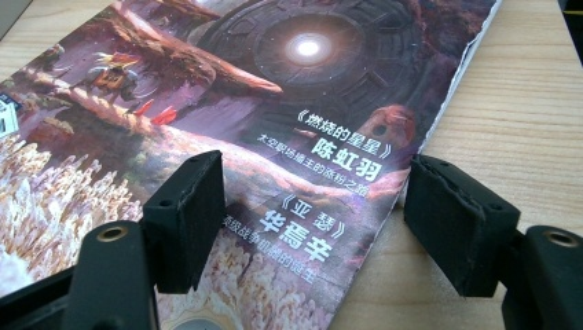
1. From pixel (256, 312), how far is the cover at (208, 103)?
8.5 centimeters
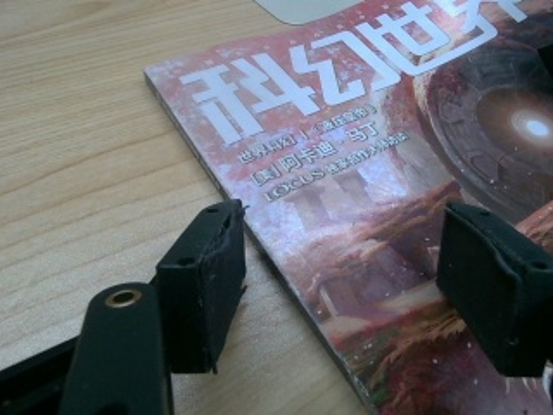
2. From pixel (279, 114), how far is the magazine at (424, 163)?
5.7 centimeters
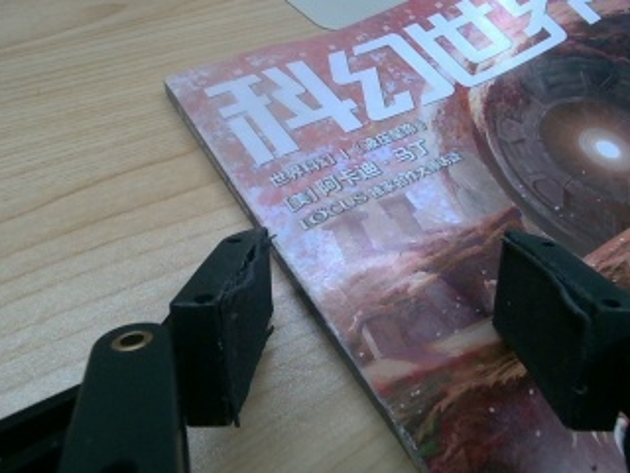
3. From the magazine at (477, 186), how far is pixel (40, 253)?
12.0 centimeters
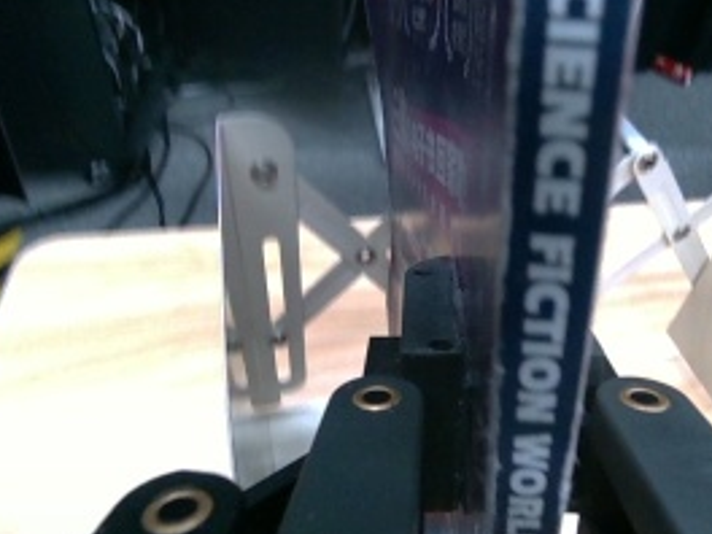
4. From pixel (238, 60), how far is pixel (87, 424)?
163.6 centimeters
